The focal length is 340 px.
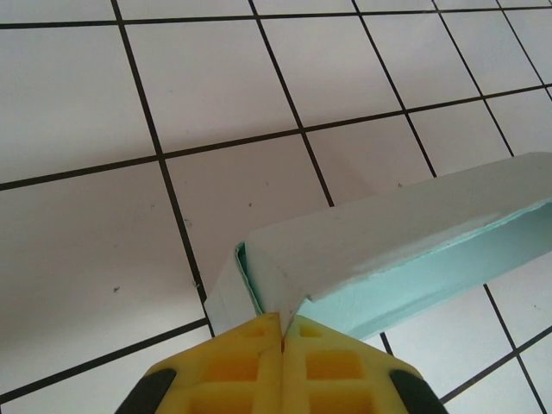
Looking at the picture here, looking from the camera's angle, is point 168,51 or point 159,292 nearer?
point 159,292

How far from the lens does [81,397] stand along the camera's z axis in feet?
0.526

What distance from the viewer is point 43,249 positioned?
173 millimetres

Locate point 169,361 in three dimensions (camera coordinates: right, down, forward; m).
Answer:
(-0.021, 0.030, 0.067)

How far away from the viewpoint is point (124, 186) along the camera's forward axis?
19.5cm

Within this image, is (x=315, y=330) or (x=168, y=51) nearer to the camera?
(x=315, y=330)

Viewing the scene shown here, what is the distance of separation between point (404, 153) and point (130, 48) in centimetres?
21.1

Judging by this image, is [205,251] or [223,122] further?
[223,122]

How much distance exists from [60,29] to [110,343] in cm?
19.1

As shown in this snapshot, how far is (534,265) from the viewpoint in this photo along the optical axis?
0.908ft

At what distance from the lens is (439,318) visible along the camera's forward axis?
0.767ft

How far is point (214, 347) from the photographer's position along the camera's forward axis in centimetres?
7.3

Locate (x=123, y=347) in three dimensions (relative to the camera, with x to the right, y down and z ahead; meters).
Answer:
(-0.076, 0.070, 0.172)

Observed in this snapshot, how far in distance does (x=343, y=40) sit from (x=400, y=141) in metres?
0.099

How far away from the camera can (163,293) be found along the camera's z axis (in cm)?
18.5

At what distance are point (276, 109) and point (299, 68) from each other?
4.5cm

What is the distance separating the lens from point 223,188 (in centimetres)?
21.4
